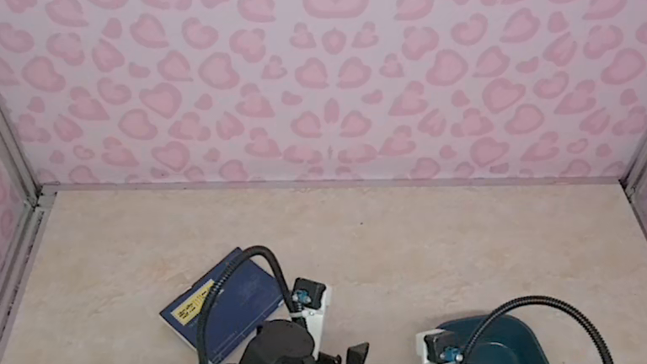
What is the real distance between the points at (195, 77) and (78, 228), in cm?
36.4
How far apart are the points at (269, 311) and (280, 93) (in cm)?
38.4
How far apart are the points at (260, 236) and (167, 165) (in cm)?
25.3
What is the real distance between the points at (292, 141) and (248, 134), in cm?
8.5
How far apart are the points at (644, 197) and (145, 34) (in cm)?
99.4
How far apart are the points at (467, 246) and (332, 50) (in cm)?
42.4
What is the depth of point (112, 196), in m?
1.229
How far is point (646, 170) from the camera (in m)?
1.211
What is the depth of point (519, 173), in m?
1.264
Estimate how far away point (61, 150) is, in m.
1.206
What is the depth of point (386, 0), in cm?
98.5
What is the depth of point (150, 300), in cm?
107.0
